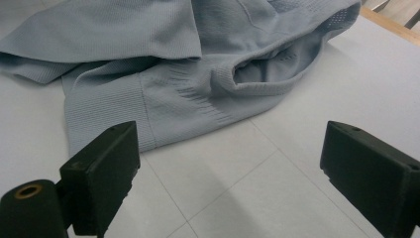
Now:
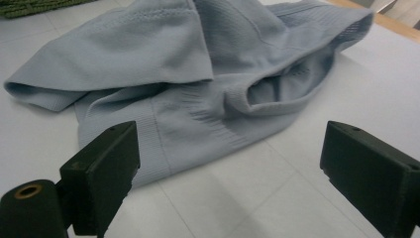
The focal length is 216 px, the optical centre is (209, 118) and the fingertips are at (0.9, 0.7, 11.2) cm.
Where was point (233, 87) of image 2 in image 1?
[220, 66]
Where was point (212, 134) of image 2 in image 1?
[198, 111]
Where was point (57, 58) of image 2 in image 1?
[45, 29]
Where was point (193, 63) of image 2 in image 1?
[182, 41]
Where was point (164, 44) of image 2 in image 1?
[154, 18]
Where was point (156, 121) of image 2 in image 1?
[142, 95]
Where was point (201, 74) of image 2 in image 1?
[190, 52]
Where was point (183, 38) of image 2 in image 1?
[173, 14]
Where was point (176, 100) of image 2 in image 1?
[164, 76]
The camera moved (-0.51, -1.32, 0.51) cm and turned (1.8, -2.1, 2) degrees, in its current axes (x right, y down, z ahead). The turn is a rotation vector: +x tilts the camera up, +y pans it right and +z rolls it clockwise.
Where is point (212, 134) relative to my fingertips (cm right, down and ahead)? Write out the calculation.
Match in image 1: (198, 111)
Lens distortion: small
With the camera's turn undone = (198, 111) rotated by (-1.8, 2.1, -2) degrees = (206, 118)
Shift in y = 118 - 134 = -16 px
Pixels from centre = 118 - 118 = 0 px
Depth = (focal length × move down - pixels from centre × move ahead) / shift = (216 × (-1.32) - 0 × 0.51) / (-16) = (-285.12 - 0) / (-16) = -285.12 / (-16) = 17.8 cm
Right of the camera = (x - centre x) × depth / focal length = (212 - 209) × 17.8 / 216 = 0.2 cm
Down from the camera = (y - centre y) × depth / focal length = (134 - 118) × 17.8 / 216 = 1.3 cm
From the fingertips = (right, down, depth) - fingertips = (0.2, 1.3, 17.8) - (0.9, 0.7, 11.2) = (-0.7, 0.6, 6.6) cm
Would the fingertips close on that exact spot? no
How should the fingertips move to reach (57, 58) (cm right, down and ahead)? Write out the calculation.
Match in image 1: (45, 29)
Lens distortion: small
With the camera's turn undone = (45, 29) rotated by (-1.8, 2.1, -2) degrees = (56, 44)
Shift in y = 44 - 58 = -14 px
Pixels from centre = 44 - 118 = -74 px
Depth = (focal length × move down - pixels from centre × move ahead) / shift = (216 × (-1.32) - (-74) × 0.51) / (-14) = (-285.12 - (-37.74)) / (-14) = -247.38 / (-14) = 17.7 cm
Right of the camera ≈ -12.6 cm
Down from the camera ≈ -5.0 cm
From the fingertips = (right, down, depth) - fingertips = (-12.6, -5.0, 17.7) - (0.9, 0.7, 11.2) = (-13.5, -5.7, 6.5) cm
Would the fingertips close on that exact spot? no
